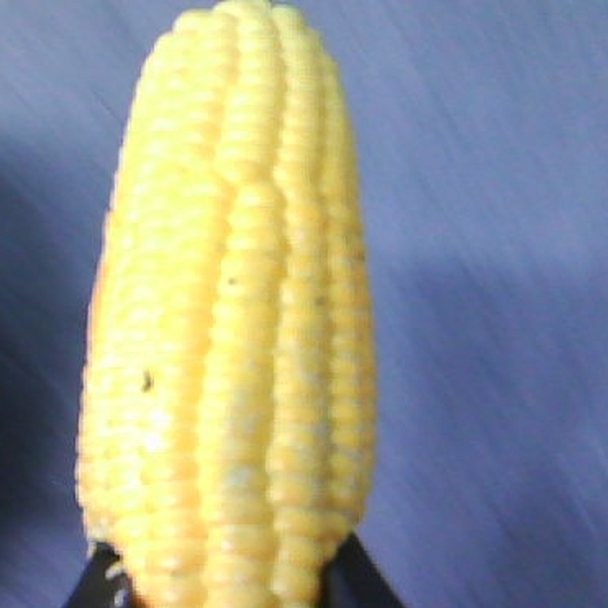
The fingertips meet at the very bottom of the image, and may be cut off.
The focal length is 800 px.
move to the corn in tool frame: right: 0.2 cm, up: 3.4 cm and back: 1.8 cm
